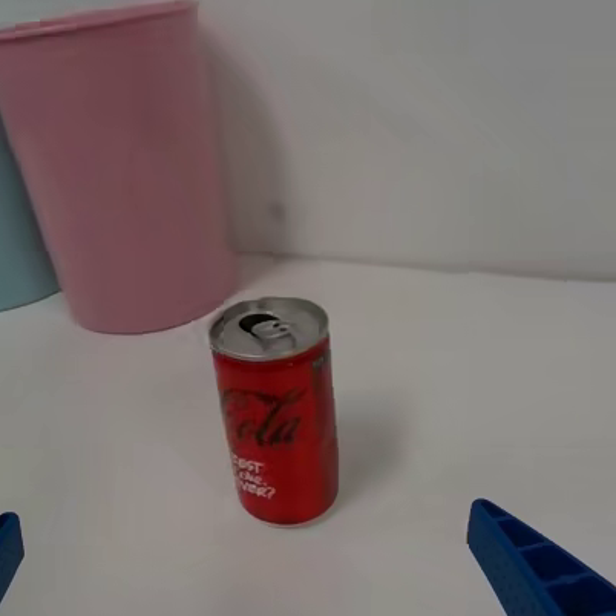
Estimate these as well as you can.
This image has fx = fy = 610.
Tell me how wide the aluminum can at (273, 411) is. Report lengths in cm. Somewhere near 5.0 centimeters.
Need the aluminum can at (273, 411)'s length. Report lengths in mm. Around 110 millimeters long.
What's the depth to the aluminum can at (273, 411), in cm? About 25.6 centimeters from the camera.
